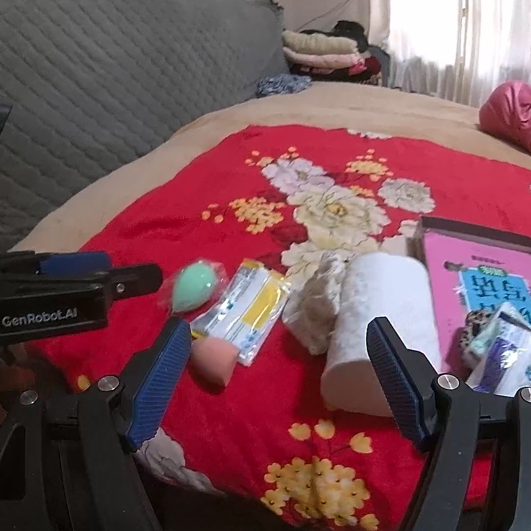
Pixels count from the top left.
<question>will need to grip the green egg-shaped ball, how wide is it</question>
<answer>5.4 cm</answer>
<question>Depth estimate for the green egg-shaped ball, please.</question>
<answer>30.4 cm</answer>
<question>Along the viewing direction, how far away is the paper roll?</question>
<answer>23.7 cm</answer>
